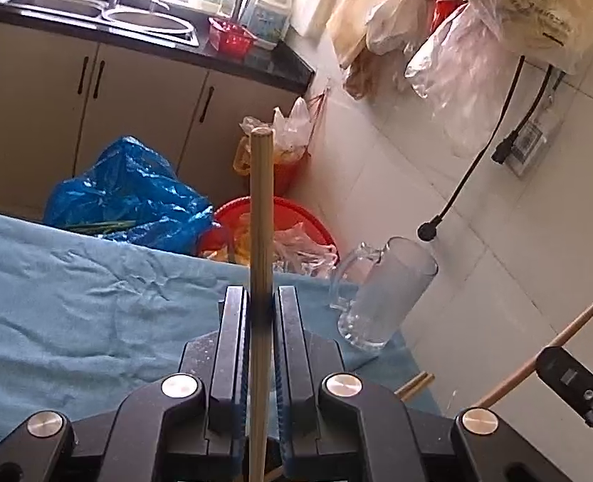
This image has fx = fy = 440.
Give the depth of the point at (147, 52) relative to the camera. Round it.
Approximately 121cm
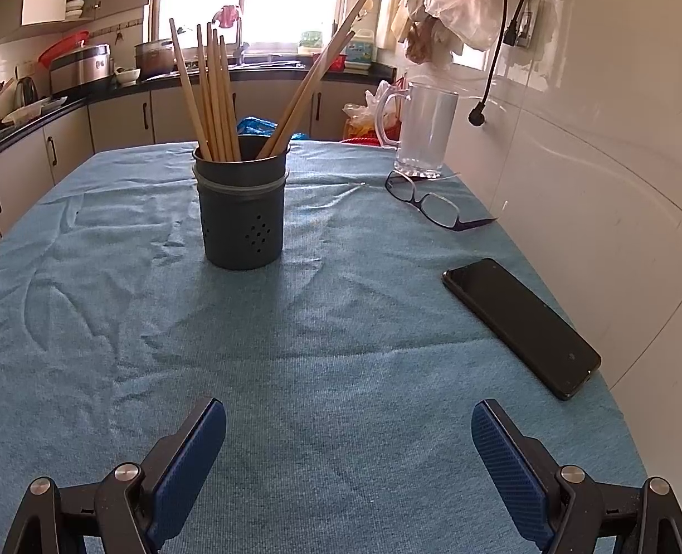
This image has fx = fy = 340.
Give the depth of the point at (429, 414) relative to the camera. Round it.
Approximately 20cm
